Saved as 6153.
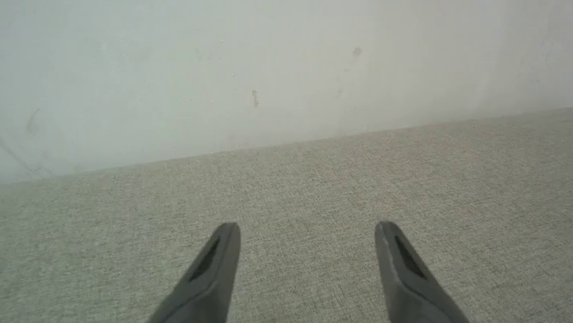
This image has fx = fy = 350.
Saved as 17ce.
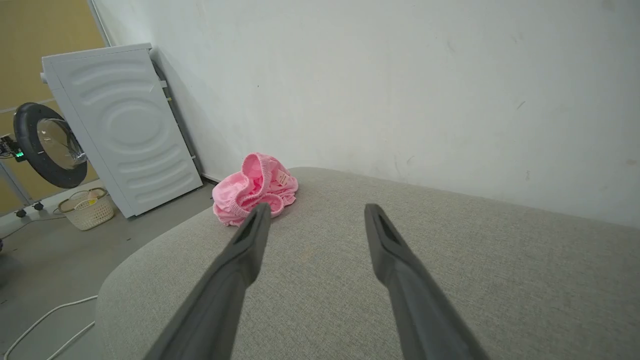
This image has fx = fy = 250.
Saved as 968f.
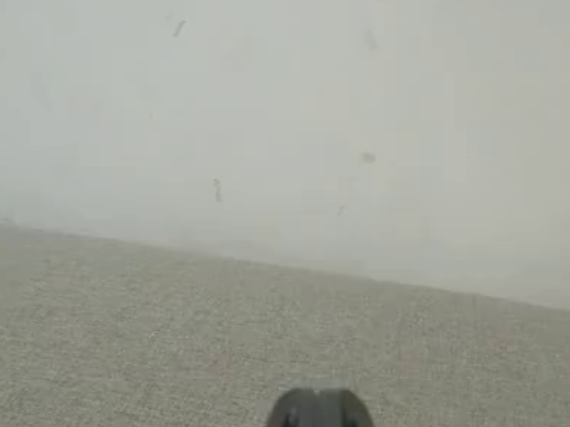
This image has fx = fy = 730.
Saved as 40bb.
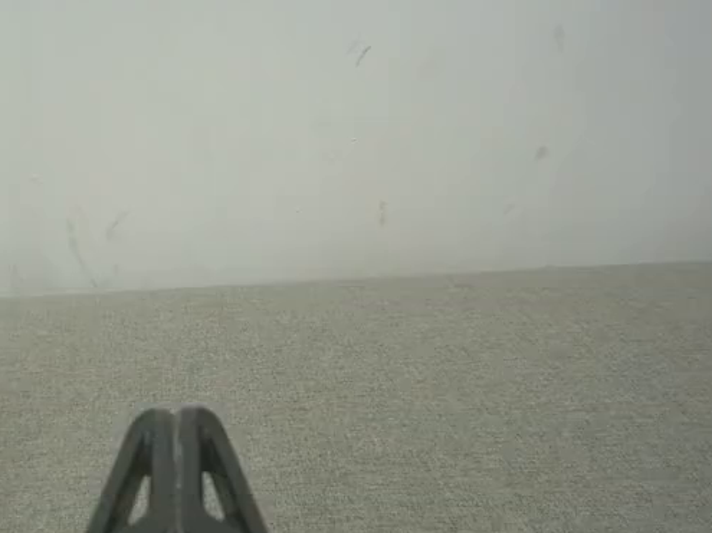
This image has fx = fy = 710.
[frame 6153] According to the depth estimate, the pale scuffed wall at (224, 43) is three hundred eighty-one millimetres from the camera.
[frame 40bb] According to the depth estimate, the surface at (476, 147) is six hundred twenty-two millimetres from the camera.
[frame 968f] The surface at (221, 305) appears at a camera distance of four hundred thirty-one millimetres.
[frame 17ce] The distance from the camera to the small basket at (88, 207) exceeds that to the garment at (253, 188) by one thousand forty-four millimetres.
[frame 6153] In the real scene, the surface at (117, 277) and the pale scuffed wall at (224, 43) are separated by two hundred seventy-one millimetres, point to point.
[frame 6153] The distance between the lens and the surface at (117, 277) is one hundred eighty-four millimetres.
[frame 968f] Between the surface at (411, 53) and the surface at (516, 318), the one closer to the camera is the surface at (516, 318).
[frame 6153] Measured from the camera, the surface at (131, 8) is three hundred forty-five millimetres away.
